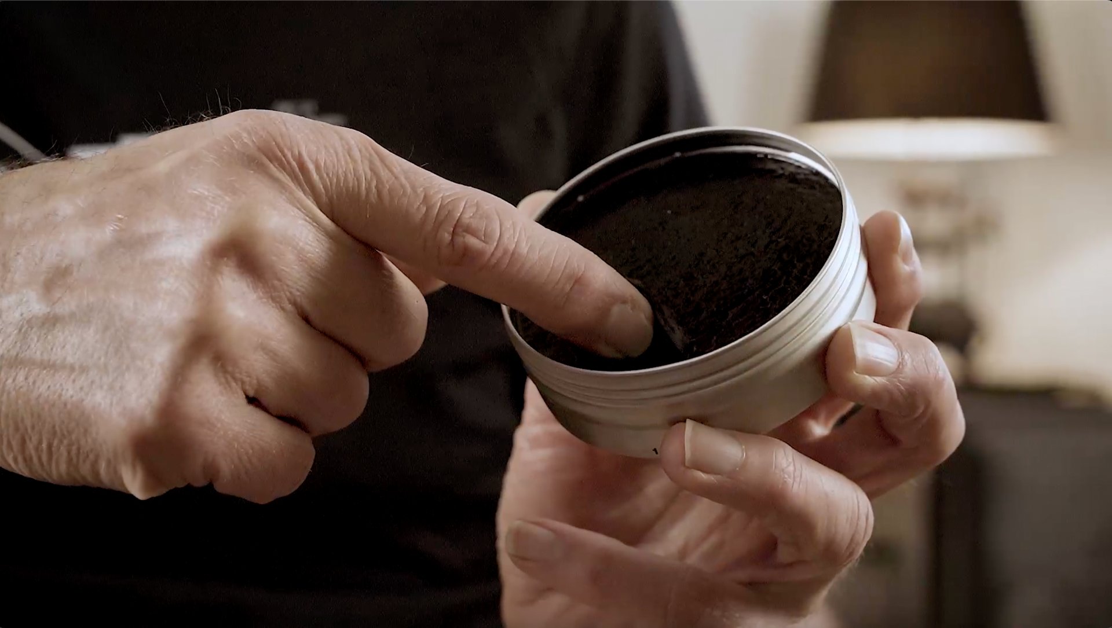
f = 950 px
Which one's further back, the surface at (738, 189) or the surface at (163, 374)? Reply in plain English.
The surface at (738, 189), it's more distant.
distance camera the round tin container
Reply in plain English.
About 200 millimeters from the camera.
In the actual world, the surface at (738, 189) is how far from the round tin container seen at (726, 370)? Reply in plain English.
Straight line: 65 millimeters.
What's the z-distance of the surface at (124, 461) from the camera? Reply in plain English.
The camera is 195 millimeters from the surface at (124, 461).
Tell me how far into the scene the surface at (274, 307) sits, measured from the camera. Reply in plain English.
206 millimeters, roughly.
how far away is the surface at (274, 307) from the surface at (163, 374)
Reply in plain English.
The distance is about 26 millimeters.
